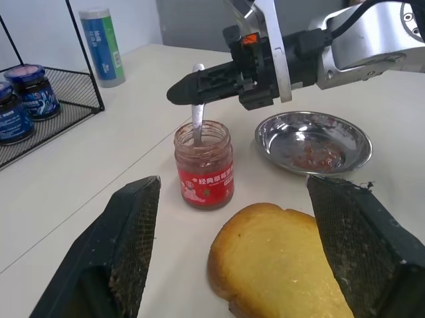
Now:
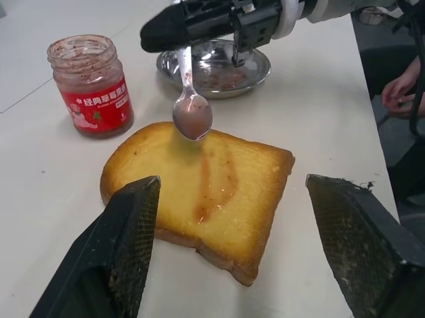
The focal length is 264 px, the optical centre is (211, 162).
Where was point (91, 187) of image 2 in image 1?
[196, 261]
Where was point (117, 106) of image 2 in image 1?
[225, 184]
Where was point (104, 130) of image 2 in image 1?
[210, 204]
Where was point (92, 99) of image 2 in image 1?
[206, 179]
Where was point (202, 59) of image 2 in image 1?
[298, 131]
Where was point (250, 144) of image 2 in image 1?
hidden
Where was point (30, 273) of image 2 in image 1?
out of view
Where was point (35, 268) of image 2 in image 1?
out of view
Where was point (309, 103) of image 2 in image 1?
[418, 190]
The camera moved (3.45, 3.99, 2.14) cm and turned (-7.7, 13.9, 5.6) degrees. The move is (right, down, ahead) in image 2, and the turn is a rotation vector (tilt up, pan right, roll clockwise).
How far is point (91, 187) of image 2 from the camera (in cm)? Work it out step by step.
Same point in image 1: (196, 261)
Lens distortion: small
Without the rotation = (196, 261) rotated by (7.7, -13.9, -5.6) degrees = (140, 229)
Shift in x = 140 - 91 = 49 px
Pixels from centre = 140 - 211 = -71 px
Depth = (focal length * move right - pixels from centre * move ahead) / shift = (264 * 3.45 - (-71) * 2.14) / 49 = (910.8 - (-151.94)) / 49 = 1062.74 / 49 = 21.7 cm
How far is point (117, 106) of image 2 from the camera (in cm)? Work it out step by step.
Same point in image 1: (225, 184)
Lens distortion: small
Without the rotation = (225, 184) rotated by (7.7, -13.9, -5.6) degrees = (161, 150)
Shift in x = 161 - 117 = 44 px
Pixels from centre = 161 - 211 = -50 px
Depth = (focal length * move right - pixels from centre * move ahead) / shift = (264 * 3.45 - (-50) * 2.14) / 44 = (910.8 - (-107)) / 44 = 1017.8 / 44 = 23.1 cm
